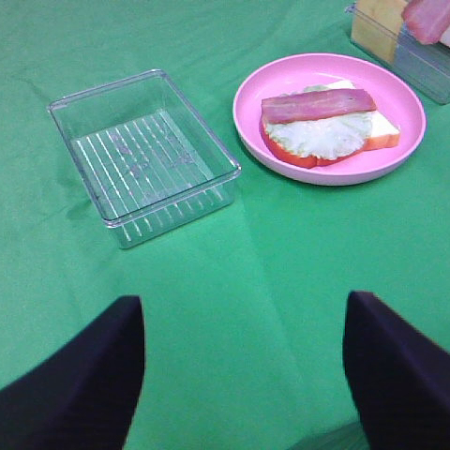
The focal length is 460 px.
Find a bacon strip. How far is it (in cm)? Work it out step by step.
Location: (313, 105)
Endpoints: (261, 111), (371, 99)
Apparent size = sqrt((371 - 261)**2 + (111 - 99)**2) = 111 px
Actual size ~ 12.5 cm
Depth = focal length * actual size / apparent size = 460 * 12.5 / 111 = 51.8 cm
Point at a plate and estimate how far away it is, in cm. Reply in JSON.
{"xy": [291, 74], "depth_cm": 57.7}
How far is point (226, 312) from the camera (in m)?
0.388
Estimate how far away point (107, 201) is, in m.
0.467
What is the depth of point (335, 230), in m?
0.443
